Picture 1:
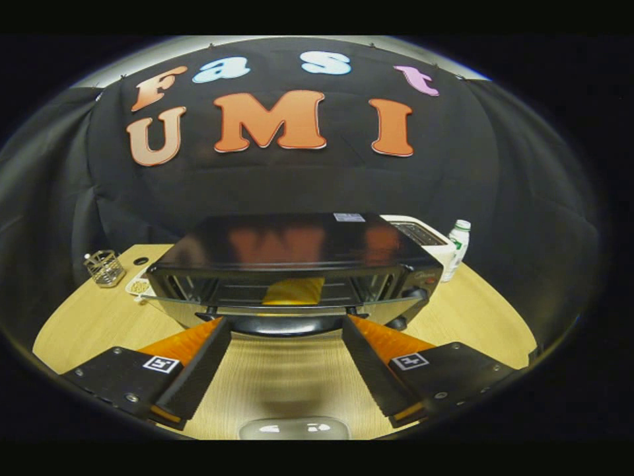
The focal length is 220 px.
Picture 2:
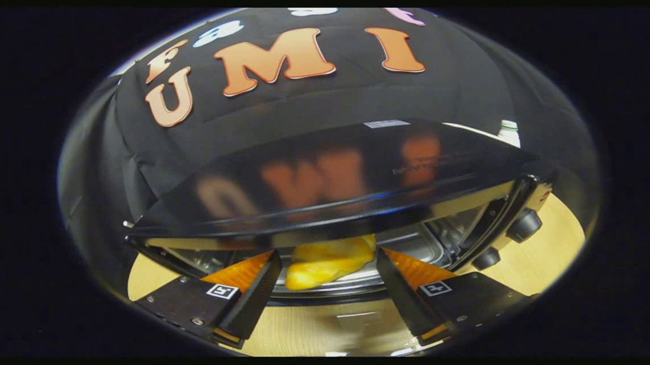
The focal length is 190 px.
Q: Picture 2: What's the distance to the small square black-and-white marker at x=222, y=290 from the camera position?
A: 6.9 centimetres
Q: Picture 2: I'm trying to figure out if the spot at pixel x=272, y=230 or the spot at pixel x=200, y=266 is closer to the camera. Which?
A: The spot at pixel x=272, y=230
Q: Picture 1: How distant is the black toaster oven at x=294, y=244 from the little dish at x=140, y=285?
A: 48.4 centimetres
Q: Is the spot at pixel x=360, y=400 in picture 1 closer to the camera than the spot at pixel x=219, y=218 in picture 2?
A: Nope
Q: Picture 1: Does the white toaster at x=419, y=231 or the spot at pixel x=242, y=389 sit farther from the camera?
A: The white toaster at x=419, y=231
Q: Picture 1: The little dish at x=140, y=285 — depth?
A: 42.8 centimetres
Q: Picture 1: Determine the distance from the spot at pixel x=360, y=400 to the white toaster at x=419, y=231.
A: 44.2 centimetres
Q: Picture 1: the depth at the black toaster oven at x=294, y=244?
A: 28.8 centimetres
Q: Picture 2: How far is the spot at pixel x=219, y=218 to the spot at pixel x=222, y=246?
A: 2.3 centimetres
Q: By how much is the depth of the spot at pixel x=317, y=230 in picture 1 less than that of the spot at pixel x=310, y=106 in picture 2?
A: 30.1 centimetres
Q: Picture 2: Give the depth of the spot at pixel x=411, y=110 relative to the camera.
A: 63.7 centimetres
